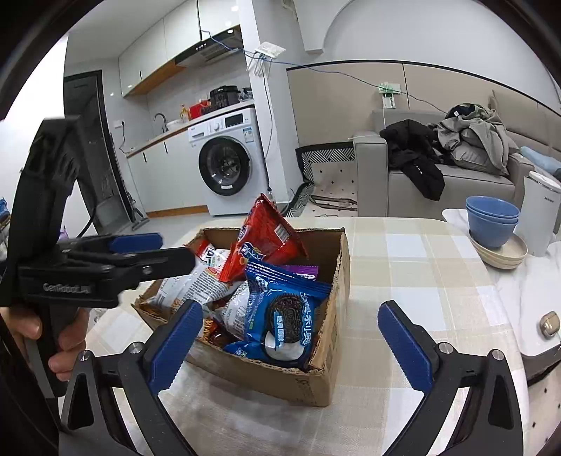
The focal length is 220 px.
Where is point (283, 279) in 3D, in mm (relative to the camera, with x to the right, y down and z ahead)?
(-5, 27, 157)

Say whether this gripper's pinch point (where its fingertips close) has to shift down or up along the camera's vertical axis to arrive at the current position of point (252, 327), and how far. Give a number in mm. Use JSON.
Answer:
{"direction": "down", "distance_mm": 20}

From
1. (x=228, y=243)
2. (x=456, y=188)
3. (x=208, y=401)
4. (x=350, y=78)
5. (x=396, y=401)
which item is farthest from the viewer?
(x=350, y=78)

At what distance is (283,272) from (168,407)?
223mm

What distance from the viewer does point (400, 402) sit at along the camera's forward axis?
0.488ft

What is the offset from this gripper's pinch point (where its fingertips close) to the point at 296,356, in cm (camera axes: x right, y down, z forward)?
(0.3, 4.1, 0.2)

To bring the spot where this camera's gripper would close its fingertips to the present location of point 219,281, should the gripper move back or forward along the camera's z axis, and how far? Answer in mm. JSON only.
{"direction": "forward", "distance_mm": 79}

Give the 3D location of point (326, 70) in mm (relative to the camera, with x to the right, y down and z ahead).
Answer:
(345, -1653, 1551)

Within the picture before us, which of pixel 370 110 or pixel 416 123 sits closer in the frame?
pixel 416 123

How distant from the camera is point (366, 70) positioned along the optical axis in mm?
1454

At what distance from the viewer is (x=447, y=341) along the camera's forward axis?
0.189 m

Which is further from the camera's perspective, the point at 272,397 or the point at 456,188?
the point at 456,188

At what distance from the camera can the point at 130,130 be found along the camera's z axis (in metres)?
2.010

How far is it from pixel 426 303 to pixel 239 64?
2.593m

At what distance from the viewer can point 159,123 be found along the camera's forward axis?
89.60 inches

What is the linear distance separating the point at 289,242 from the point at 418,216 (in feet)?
4.321

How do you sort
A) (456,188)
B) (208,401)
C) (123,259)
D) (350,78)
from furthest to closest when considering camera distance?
(350,78) → (456,188) → (208,401) → (123,259)

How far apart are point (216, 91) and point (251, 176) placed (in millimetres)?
1051

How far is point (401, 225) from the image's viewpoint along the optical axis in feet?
1.404

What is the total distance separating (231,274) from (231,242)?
0.091 metres

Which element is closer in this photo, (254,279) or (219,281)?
(254,279)

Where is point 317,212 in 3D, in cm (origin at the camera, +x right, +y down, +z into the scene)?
(20.3, -23.3, 162.6)

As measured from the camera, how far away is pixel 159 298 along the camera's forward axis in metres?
0.177

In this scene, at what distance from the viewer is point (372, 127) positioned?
175.4cm

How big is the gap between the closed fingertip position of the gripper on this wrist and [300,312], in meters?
0.021

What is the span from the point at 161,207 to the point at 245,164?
4.802 feet

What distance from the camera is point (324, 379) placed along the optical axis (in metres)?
0.119
